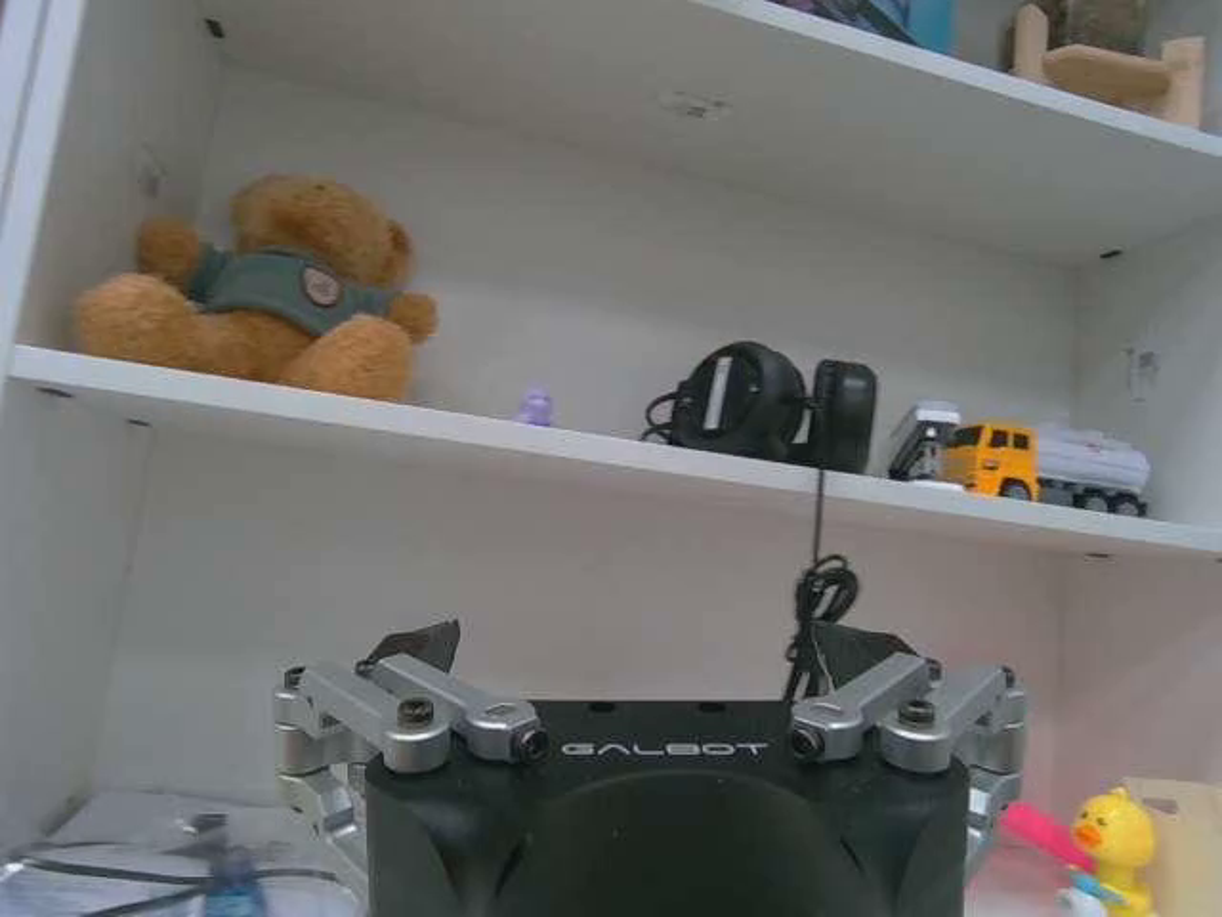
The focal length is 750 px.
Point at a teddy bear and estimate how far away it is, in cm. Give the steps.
Pixel: (298, 306)
Edge pixels: (138, 256), (434, 302)
Size in pixels = sqrt((434 - 138)^2 + (302 - 256)^2) = 300 px
Real size ≈ 22.1 cm
Depth = focal length * real size / size in pixels = 750 * 22.1 / 300 = 55.2 cm
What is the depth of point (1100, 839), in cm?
59.4
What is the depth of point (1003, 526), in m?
0.611
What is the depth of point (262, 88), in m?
0.690
